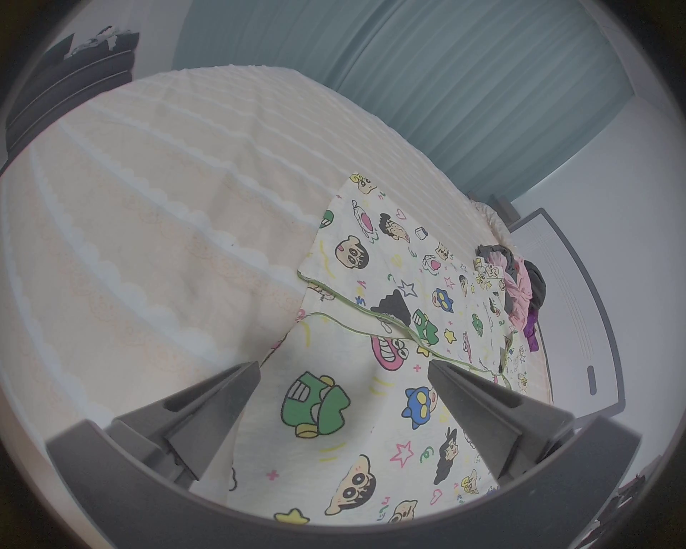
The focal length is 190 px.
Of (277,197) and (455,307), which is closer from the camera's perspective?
(277,197)

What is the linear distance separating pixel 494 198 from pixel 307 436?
2.07 metres

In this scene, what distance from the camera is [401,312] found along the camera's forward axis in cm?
19.0

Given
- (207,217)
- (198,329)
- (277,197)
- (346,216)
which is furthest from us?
(346,216)

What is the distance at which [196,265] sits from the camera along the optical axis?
0.377 ft

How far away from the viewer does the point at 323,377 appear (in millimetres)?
120

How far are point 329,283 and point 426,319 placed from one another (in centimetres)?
13.4

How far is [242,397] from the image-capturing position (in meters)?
0.07

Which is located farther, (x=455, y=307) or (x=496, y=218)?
(x=496, y=218)

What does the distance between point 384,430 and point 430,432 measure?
6.6 centimetres

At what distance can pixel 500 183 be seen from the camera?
123.6 cm

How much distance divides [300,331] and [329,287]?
0.05 metres

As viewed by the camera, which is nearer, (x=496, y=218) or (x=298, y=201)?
(x=298, y=201)

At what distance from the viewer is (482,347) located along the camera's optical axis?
0.27 metres

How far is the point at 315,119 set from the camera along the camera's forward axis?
36.6 centimetres

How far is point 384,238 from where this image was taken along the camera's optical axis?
0.827 ft

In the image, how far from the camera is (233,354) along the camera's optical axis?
0.341ft

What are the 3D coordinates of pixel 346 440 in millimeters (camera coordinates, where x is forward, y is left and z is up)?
(104, -3, -118)

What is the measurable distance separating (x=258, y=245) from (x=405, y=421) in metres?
0.20

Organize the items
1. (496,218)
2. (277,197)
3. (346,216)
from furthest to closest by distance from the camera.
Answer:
(496,218) → (346,216) → (277,197)

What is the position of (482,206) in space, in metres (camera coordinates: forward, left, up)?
(1.090, -1.019, 0.490)

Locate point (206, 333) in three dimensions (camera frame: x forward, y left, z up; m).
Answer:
(0.101, 0.087, -0.038)

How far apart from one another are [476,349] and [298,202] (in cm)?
35.0
